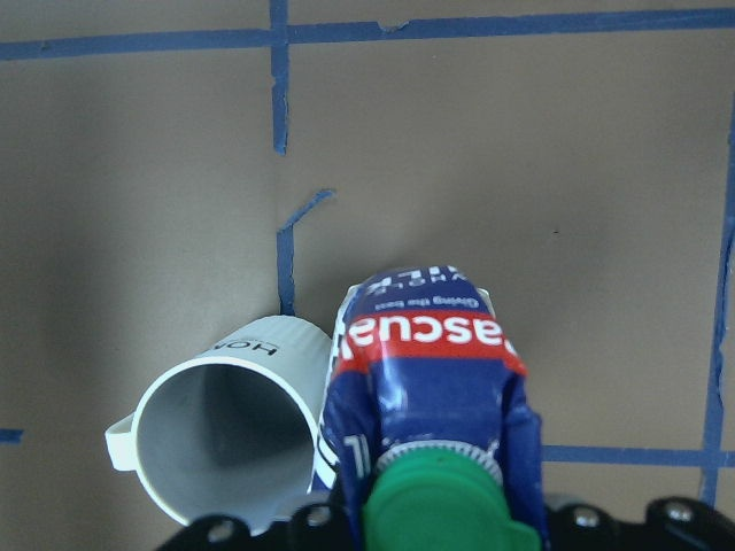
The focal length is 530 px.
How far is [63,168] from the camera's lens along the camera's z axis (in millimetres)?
313

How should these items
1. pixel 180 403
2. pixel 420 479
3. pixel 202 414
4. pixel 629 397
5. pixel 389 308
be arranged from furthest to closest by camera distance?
pixel 629 397
pixel 202 414
pixel 180 403
pixel 389 308
pixel 420 479

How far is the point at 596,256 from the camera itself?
29.2 cm

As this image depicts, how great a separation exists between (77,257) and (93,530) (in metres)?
0.18

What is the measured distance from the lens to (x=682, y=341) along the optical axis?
294 mm

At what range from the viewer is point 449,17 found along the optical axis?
0.28m

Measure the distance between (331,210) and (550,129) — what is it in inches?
5.02

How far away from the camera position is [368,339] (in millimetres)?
145

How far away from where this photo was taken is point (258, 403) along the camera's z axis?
316 millimetres

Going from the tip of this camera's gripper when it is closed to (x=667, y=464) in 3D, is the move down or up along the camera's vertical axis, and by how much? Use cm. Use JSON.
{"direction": "down", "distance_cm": 5.1}

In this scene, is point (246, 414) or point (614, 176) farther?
point (246, 414)

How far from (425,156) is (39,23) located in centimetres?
23.4

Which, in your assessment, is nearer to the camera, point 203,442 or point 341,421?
point 341,421

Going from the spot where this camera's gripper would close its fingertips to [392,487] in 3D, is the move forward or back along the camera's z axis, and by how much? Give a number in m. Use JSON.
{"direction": "back", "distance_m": 0.042}

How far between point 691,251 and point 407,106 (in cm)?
17.4

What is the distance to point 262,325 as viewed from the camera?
0.29m

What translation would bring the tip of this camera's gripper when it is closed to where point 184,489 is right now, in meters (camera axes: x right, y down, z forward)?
(-0.096, 0.038, 0.079)

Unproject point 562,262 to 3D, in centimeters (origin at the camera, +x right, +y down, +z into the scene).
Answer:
(10.4, -0.5, 29.4)

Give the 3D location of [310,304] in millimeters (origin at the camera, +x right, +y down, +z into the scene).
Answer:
(-37, 19, 311)

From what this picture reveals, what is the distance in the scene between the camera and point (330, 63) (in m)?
0.29

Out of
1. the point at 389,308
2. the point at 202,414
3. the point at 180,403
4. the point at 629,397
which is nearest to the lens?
the point at 389,308

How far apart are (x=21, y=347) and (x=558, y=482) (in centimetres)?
34.1

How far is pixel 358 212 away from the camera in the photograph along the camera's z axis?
301 mm

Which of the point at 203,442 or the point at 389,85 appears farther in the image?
the point at 389,85

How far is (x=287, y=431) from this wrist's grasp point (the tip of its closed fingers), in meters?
0.17

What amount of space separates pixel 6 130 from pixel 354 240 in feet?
0.71

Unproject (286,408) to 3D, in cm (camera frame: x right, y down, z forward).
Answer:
(-5.2, 8.1, 31.5)
